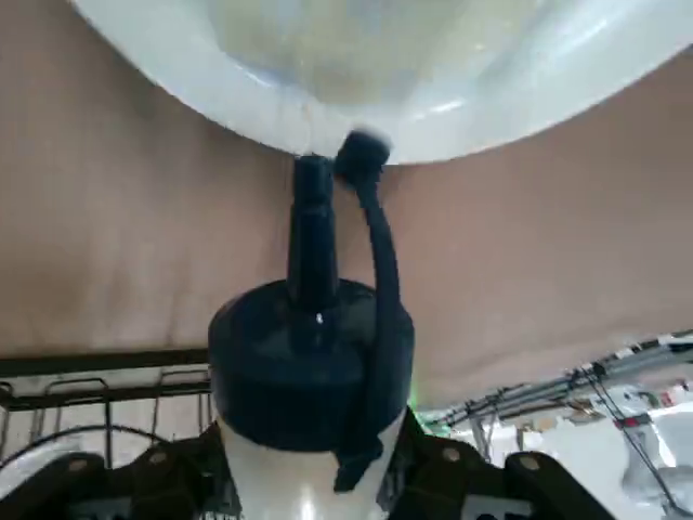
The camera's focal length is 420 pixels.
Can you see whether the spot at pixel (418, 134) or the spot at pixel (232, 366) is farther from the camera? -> The spot at pixel (418, 134)
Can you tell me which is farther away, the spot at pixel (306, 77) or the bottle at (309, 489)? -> The spot at pixel (306, 77)
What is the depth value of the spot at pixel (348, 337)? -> 9.4 centimetres
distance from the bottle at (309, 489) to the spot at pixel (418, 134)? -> 11.7 centimetres
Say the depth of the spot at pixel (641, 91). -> 17.6 centimetres
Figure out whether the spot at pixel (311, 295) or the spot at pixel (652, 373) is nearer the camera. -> The spot at pixel (311, 295)
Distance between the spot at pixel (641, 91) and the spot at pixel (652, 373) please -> 153.9 centimetres
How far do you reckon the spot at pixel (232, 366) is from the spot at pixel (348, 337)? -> 2.6 centimetres
